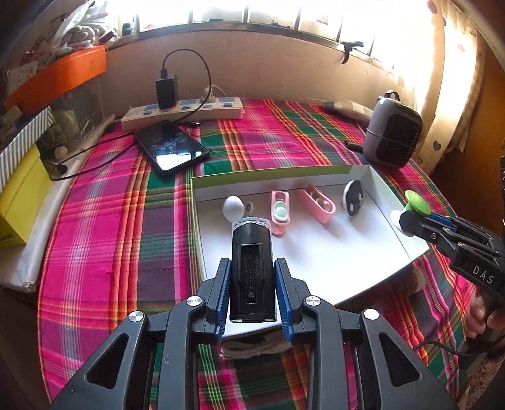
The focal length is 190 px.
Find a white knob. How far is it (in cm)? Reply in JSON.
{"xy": [234, 207], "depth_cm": 18.1}
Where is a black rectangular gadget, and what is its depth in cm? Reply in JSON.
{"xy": [251, 271], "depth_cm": 10.7}
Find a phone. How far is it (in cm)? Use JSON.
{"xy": [172, 148], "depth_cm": 25.7}
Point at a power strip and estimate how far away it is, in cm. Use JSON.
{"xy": [183, 110], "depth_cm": 31.9}
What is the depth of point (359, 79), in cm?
45.5
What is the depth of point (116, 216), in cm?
18.6
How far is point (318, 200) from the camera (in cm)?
21.1
